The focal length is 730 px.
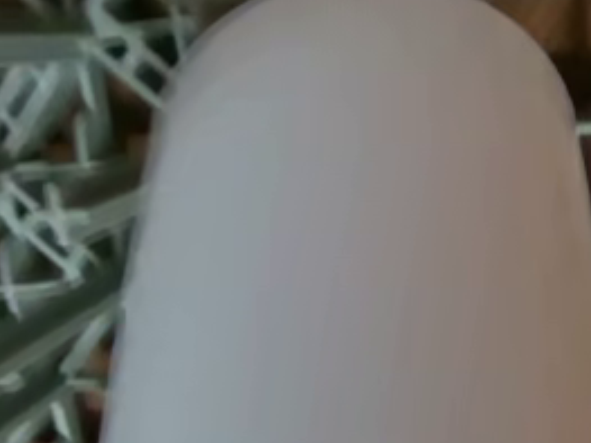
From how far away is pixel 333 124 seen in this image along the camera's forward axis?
9.0cm

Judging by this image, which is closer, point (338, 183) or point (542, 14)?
point (338, 183)

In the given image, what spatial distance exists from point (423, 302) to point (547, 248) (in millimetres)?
21

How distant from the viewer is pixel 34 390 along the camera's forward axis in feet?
0.820

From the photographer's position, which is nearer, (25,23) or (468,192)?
(468,192)

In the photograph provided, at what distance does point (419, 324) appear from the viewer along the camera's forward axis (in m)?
0.078

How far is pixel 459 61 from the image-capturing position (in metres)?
0.098

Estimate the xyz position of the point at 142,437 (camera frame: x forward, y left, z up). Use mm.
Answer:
(81, 16, -24)

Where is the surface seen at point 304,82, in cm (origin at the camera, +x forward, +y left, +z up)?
(9.4, -0.1, 1.8)

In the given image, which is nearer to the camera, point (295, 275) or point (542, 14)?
point (295, 275)

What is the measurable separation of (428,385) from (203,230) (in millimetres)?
33

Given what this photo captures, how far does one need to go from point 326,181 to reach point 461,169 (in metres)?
0.017

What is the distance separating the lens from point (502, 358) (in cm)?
7.8

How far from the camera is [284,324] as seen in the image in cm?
7.9

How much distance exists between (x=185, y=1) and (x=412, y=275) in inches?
6.00

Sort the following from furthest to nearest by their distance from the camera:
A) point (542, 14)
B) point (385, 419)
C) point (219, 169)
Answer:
point (542, 14), point (219, 169), point (385, 419)

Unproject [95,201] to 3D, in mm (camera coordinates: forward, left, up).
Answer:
(160, 42, 4)

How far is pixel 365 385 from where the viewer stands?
0.074 m

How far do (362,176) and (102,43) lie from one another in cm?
15.6

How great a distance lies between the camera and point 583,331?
3.39 inches

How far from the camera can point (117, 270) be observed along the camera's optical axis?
232 mm

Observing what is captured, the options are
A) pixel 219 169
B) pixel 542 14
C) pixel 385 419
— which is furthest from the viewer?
pixel 542 14
